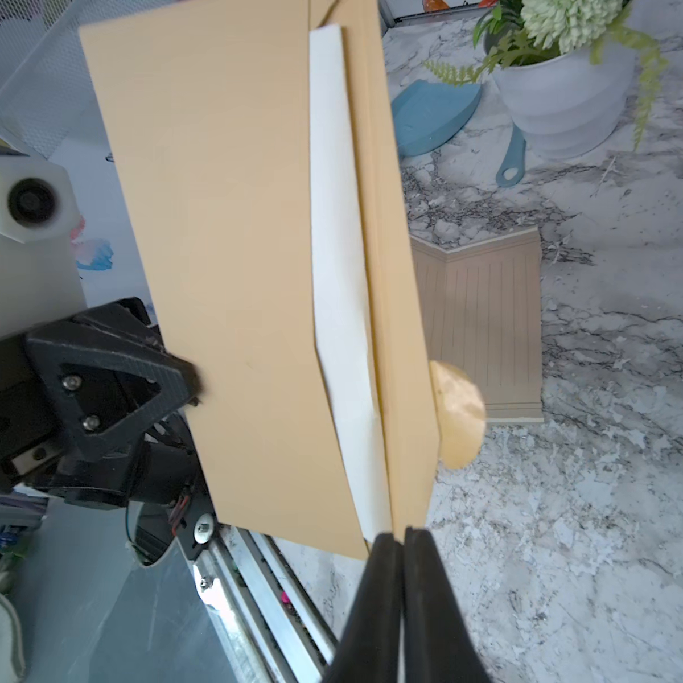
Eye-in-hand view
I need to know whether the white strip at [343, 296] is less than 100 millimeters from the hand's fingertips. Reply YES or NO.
YES
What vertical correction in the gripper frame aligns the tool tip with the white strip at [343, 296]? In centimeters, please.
4.5 centimeters up
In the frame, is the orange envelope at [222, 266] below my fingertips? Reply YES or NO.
NO
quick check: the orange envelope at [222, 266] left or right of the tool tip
Left
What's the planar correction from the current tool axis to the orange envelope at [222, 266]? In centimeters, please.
6.4 centimeters left, then 4.7 centimeters up
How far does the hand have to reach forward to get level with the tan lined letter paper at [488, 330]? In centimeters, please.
26.7 centimeters
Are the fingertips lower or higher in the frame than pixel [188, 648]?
Higher
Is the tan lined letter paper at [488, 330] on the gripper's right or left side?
Right
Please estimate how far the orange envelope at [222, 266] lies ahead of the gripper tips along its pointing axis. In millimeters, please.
75 millimeters
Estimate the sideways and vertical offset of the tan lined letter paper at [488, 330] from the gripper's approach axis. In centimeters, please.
8.8 centimeters right, then 6.8 centimeters down
